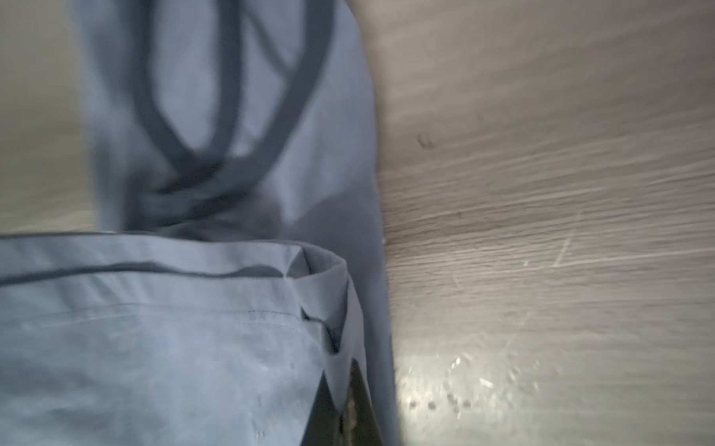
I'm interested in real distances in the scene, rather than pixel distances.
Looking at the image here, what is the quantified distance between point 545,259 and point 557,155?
0.048 metres

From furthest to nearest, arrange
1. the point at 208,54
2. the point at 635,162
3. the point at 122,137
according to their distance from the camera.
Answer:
the point at 122,137 → the point at 208,54 → the point at 635,162

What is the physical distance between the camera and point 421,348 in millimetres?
152

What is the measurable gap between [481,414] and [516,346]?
0.041 m

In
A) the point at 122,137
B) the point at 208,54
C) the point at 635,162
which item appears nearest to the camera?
the point at 635,162

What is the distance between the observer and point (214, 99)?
154 millimetres

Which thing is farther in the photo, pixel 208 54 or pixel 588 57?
pixel 208 54

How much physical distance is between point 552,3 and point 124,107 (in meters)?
0.255

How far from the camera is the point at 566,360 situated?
137 millimetres

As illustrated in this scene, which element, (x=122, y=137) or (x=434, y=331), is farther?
(x=122, y=137)

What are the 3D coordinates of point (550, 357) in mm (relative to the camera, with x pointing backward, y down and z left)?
(-139, 63, -97)

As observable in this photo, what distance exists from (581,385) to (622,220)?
0.078 meters

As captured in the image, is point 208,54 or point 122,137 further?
point 122,137

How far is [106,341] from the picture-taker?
0.427 feet

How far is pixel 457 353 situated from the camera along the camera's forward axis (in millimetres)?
148

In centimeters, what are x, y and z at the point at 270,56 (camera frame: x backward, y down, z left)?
(-14.6, -8.8, 4.9)

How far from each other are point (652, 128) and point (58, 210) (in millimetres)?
383

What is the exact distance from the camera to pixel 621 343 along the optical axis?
13.2 centimetres

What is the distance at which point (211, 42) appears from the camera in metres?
0.152

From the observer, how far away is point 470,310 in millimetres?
145

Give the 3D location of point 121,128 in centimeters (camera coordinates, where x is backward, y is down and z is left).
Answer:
(-17.5, -6.2, 16.3)

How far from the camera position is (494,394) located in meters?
0.146

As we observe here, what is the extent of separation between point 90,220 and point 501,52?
0.290 meters
